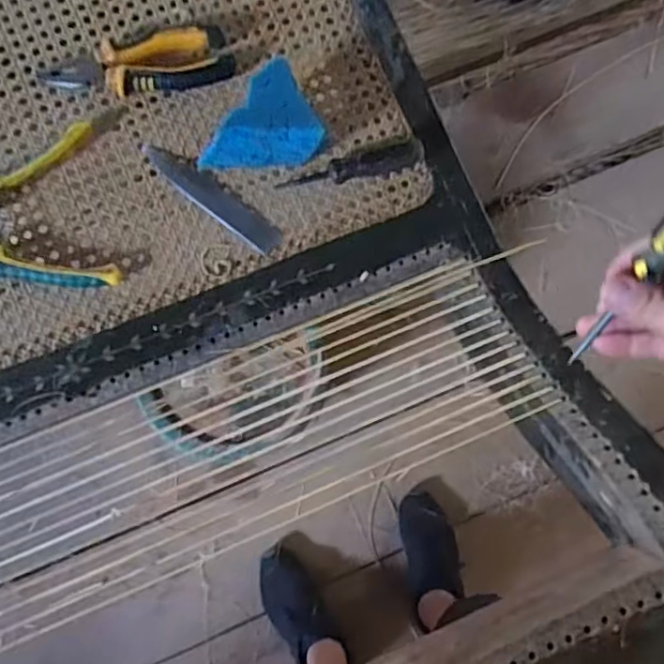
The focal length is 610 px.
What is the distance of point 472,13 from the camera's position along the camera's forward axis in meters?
1.343

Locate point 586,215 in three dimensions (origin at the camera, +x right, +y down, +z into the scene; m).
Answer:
(0.573, -0.263, 1.376)

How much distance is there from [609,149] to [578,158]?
83mm

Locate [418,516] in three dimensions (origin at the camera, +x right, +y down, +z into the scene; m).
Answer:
(0.173, 0.367, 1.217)

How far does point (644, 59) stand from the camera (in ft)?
4.627

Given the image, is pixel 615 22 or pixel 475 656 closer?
pixel 475 656

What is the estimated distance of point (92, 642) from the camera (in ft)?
3.914

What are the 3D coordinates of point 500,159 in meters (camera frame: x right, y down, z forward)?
(0.369, -0.377, 1.339)

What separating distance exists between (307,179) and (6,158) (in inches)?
10.10

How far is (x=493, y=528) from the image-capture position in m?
1.211

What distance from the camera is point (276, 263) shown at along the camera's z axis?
532 millimetres

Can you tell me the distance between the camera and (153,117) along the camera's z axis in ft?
1.759

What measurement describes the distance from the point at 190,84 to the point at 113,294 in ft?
0.641

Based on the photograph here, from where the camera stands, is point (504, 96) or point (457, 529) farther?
point (504, 96)

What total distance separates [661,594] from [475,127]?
3.797ft

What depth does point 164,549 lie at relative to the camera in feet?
3.970

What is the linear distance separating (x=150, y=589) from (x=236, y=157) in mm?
979

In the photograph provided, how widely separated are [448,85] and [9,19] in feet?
3.422

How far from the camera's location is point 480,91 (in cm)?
135.9

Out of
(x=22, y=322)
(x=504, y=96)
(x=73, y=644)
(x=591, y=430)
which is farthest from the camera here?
(x=504, y=96)

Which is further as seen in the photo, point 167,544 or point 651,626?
point 167,544

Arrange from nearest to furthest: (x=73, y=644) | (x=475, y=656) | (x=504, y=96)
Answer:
(x=475, y=656), (x=73, y=644), (x=504, y=96)

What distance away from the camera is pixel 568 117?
137.1cm
